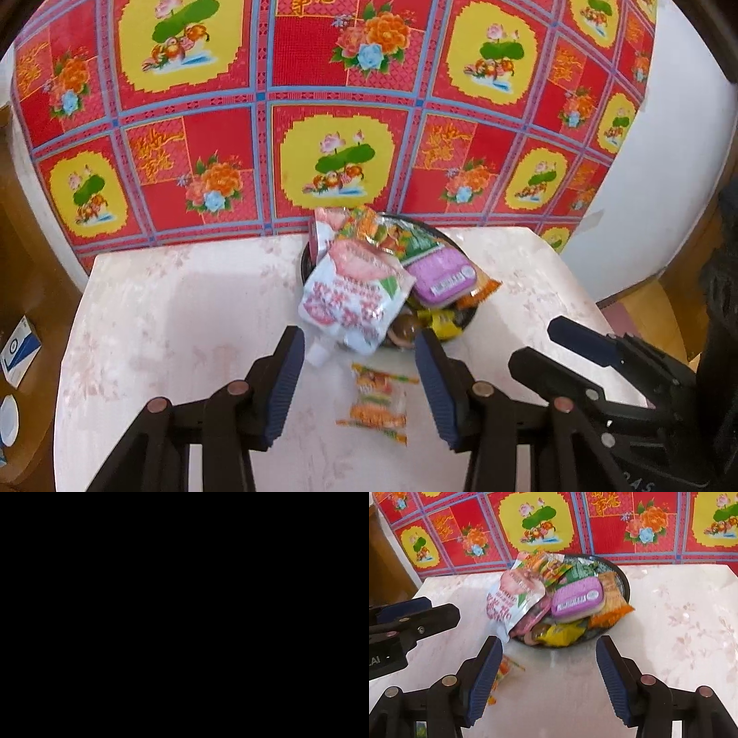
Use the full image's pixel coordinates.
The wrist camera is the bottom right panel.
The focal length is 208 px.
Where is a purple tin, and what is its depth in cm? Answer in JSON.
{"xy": [576, 601], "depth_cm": 20.8}
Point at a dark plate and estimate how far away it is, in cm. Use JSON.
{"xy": [624, 579], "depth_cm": 25.6}
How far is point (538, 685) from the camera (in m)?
0.195
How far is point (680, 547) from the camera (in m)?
0.270
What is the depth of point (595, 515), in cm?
27.6
